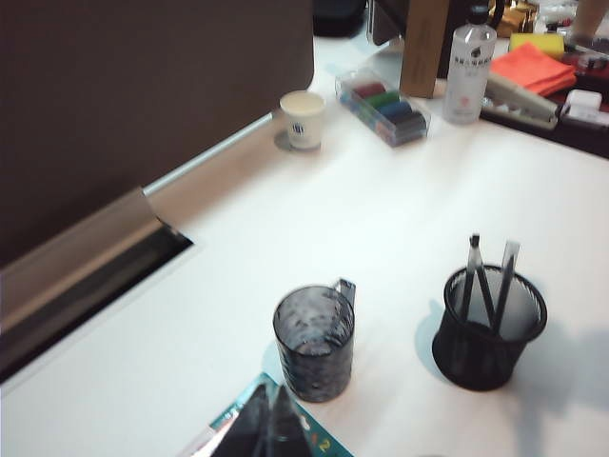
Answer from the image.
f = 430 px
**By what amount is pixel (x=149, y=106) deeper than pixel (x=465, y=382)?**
Pixel (x=149, y=106) sits 161 mm further back.

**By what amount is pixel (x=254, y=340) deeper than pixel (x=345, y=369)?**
Pixel (x=254, y=340) sits 73 mm further back.

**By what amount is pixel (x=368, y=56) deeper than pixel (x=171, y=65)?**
Pixel (x=368, y=56) sits 400 mm further back.

